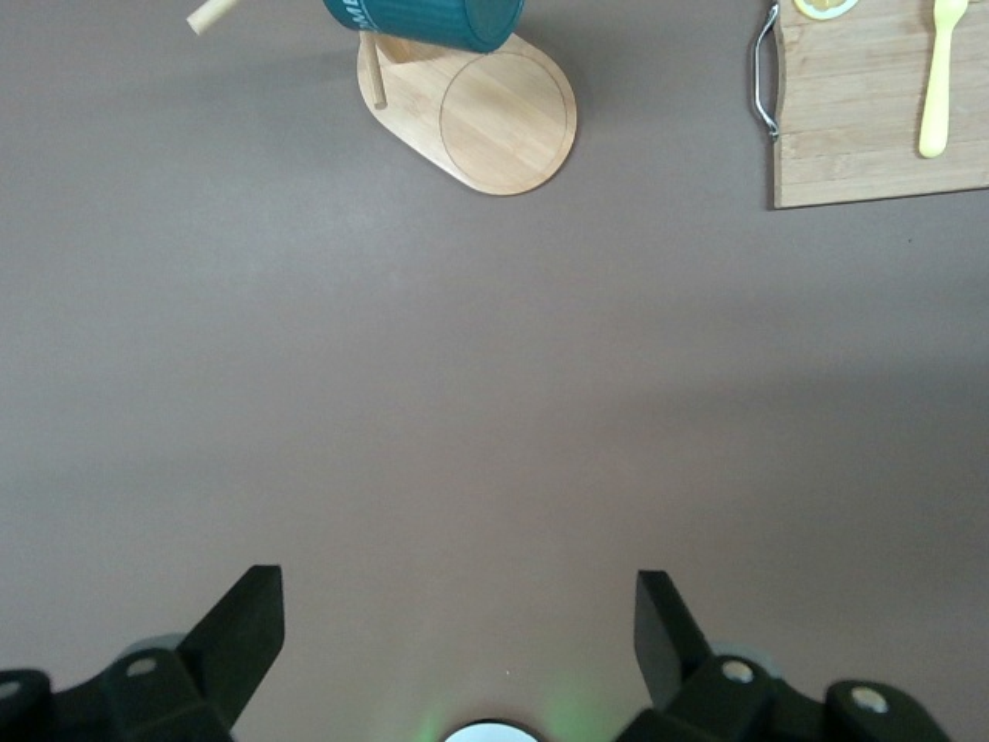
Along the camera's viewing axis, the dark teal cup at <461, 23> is 31.4 centimeters out.
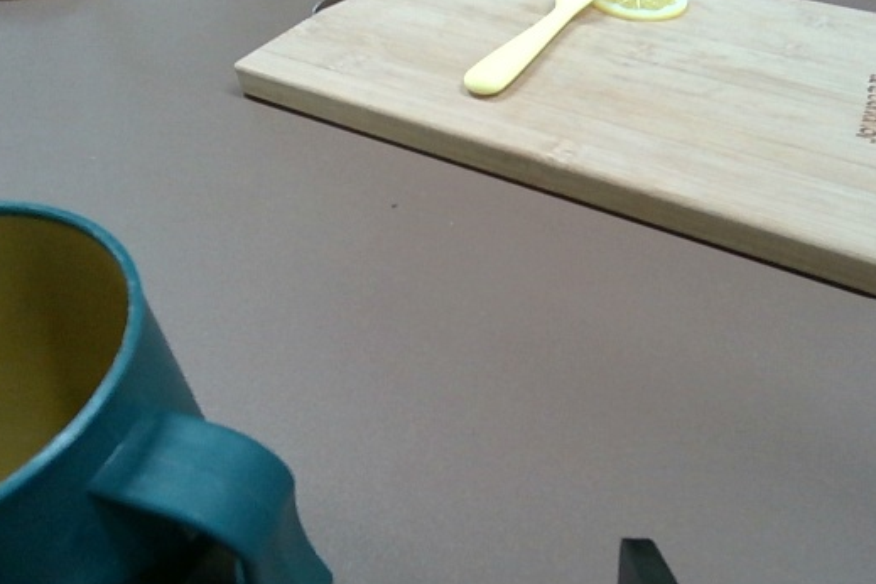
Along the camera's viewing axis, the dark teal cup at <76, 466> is 9.4 centimeters out.
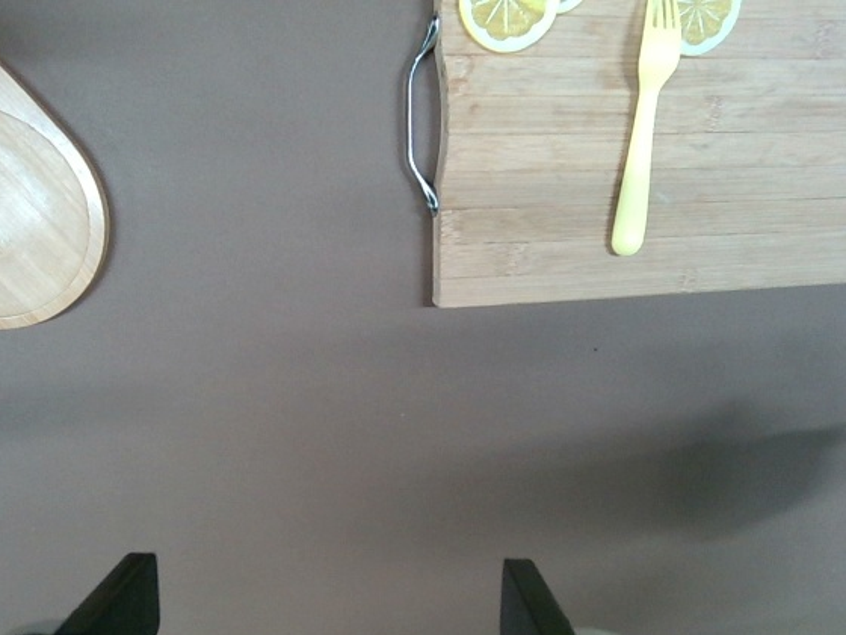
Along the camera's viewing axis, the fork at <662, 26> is 35.2 centimeters out.
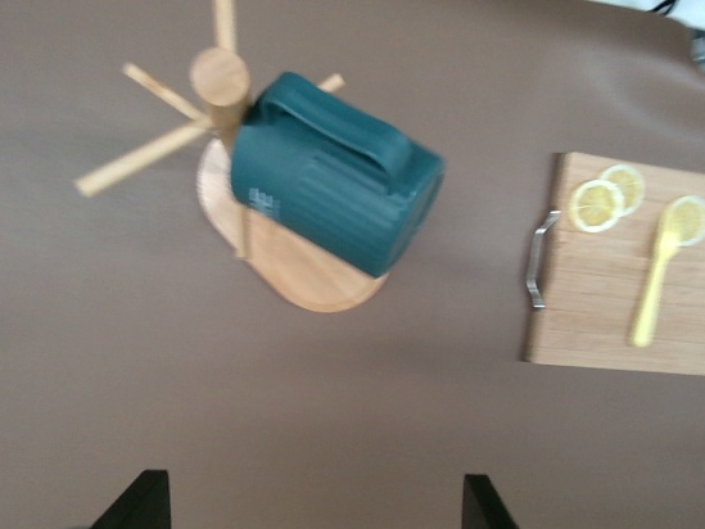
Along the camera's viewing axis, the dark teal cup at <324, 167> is 24.4 centimeters out.
